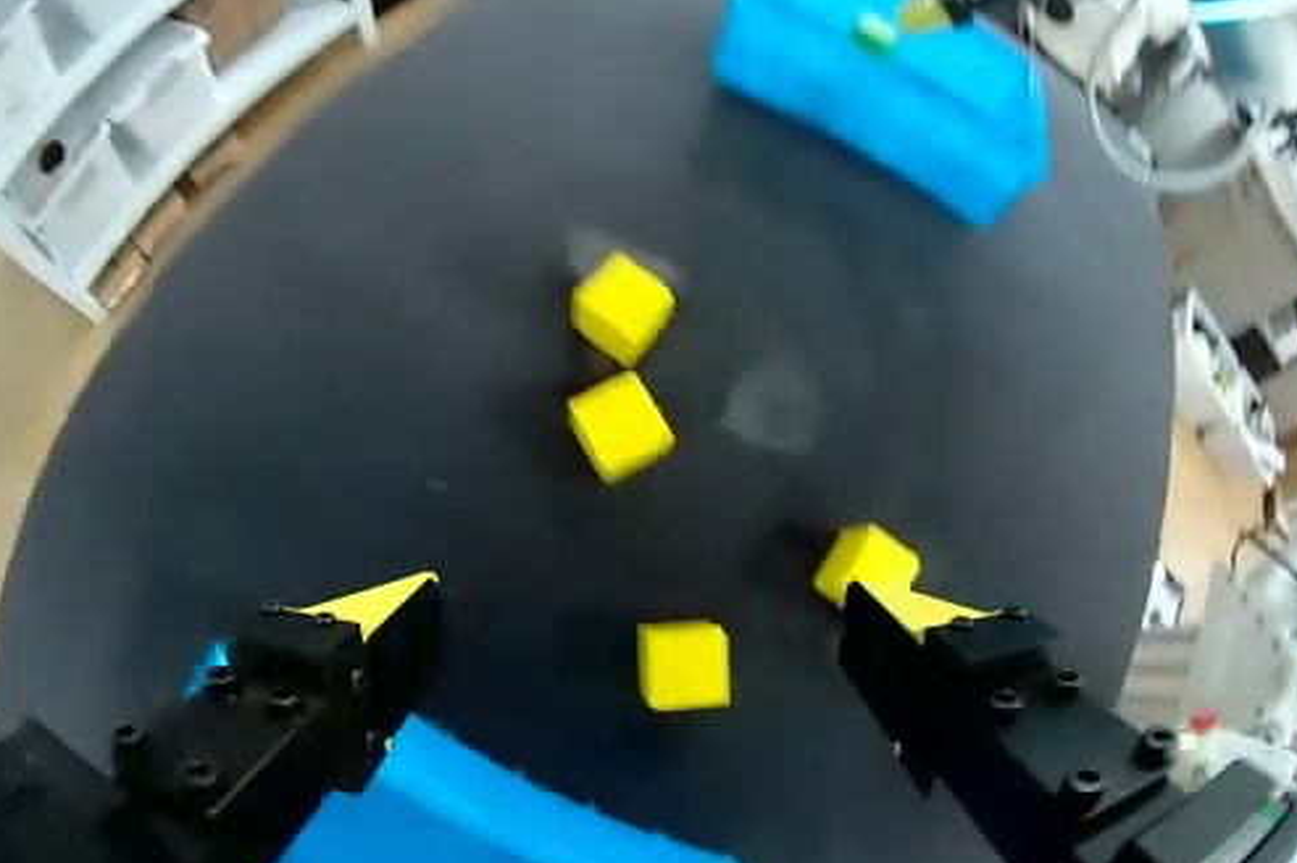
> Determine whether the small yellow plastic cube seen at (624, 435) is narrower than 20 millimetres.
No
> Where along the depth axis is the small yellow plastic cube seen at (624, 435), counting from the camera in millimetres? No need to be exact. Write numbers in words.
Two hundred seventeen millimetres
